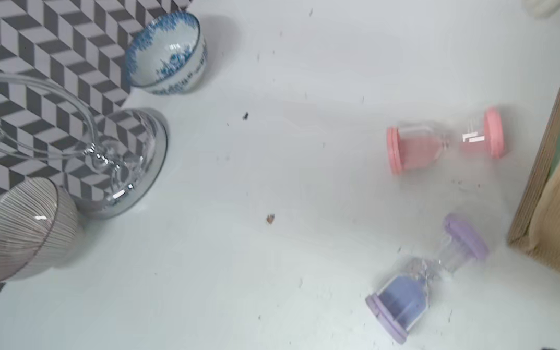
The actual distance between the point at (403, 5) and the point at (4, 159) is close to 53cm.
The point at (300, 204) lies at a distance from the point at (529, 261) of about 20cm.
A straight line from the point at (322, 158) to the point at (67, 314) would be 32cm long.
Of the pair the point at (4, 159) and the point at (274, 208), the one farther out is the point at (4, 159).
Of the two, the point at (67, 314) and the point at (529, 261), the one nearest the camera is the point at (529, 261).
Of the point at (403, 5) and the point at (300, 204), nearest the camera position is the point at (300, 204).
